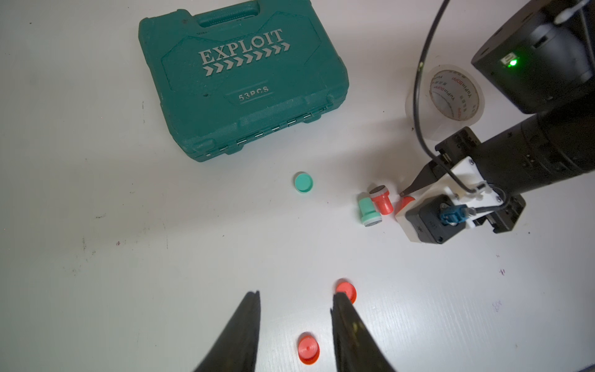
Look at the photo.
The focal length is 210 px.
[INFO] lateral correction for the tape roll: right
[INFO] sideways move to the orange cap at (308, 349) (centimetres; use signs: + is right): 1.5
[INFO] tool-frame up/down offset to the orange cap at (308, 349) (centimetres; use signs: + is up): -19.2
